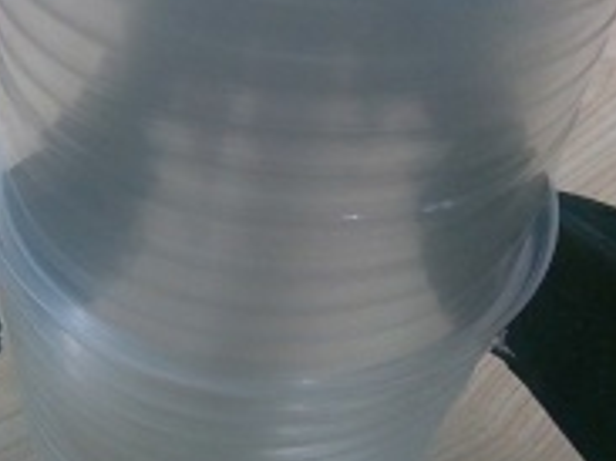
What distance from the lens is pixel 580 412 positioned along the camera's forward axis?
0.092 metres

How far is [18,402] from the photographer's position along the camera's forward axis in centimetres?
16.6

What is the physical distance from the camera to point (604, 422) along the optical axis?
8.9 centimetres

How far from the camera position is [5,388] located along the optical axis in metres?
0.167

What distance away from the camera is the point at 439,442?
0.593 ft

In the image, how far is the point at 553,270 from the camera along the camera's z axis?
0.318 ft

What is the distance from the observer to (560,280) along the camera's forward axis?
0.096 metres

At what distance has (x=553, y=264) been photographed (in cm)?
9.7
